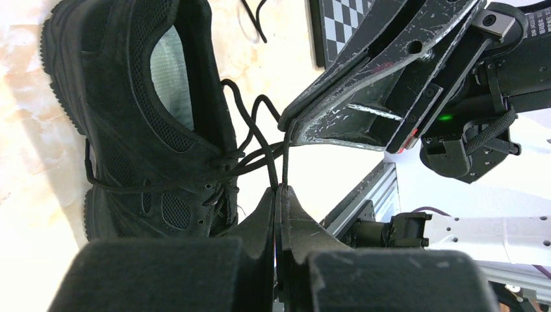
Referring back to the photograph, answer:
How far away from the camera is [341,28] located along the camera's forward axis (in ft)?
1.669

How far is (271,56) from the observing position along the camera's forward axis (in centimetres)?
38.4

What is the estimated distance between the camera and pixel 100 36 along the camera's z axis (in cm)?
15.8

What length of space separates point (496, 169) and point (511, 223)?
0.620 ft

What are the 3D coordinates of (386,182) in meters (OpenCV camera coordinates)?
(0.280, 0.069, 0.739)

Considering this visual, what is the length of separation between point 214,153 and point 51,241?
0.135 meters

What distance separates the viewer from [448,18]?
0.145 m

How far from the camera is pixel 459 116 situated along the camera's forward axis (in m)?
0.250

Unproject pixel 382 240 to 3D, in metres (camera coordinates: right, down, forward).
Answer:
(0.186, 0.154, 0.509)

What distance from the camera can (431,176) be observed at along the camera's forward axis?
0.753 meters

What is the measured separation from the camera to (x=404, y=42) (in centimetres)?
15.0

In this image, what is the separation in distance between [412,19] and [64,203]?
0.257m

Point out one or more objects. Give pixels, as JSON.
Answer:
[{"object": "thin black lace", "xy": [284, 156]}]

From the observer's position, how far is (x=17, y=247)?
7.09 inches

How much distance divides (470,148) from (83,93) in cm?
30.0

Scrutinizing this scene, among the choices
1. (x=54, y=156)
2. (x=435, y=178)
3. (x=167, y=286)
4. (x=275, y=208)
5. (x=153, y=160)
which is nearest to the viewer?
(x=167, y=286)

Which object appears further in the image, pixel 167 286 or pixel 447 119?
pixel 447 119

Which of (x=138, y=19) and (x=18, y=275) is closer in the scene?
(x=138, y=19)
